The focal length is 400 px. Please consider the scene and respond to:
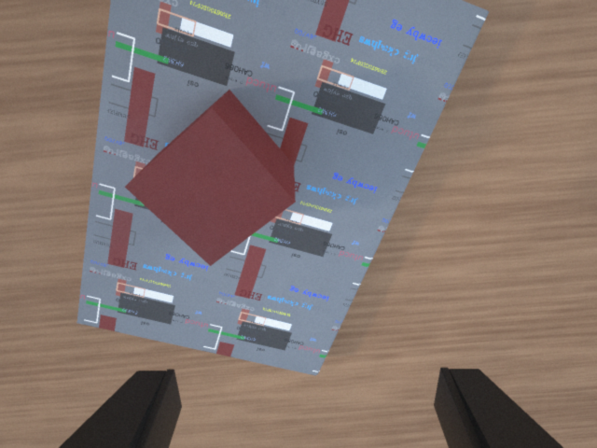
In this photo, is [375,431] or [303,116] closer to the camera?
[303,116]

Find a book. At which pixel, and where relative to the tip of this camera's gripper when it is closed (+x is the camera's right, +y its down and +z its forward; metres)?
(319, 110), offset (0.006, -0.092, 0.058)

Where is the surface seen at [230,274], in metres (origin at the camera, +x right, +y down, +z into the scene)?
(-0.034, 0.026, 0.202)

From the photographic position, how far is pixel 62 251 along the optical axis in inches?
8.32

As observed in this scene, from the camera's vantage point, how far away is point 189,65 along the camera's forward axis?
0.158m

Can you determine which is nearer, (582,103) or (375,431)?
(582,103)

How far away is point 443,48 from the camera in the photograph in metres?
0.157

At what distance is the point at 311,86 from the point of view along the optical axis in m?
0.163

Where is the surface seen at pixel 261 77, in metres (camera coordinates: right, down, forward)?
(-0.015, -0.059, 0.161)

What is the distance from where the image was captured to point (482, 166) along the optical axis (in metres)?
0.196

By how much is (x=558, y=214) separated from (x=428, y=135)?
0.304 feet

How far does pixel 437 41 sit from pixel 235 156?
93 millimetres

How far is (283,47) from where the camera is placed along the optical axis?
0.156 meters

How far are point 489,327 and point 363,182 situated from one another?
0.132 m

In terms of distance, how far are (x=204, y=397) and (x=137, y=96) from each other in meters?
0.193

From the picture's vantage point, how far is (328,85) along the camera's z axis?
163mm

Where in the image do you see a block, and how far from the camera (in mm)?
[217,180], 136 mm

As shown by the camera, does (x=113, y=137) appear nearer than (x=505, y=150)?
Yes

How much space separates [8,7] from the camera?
6.34 inches
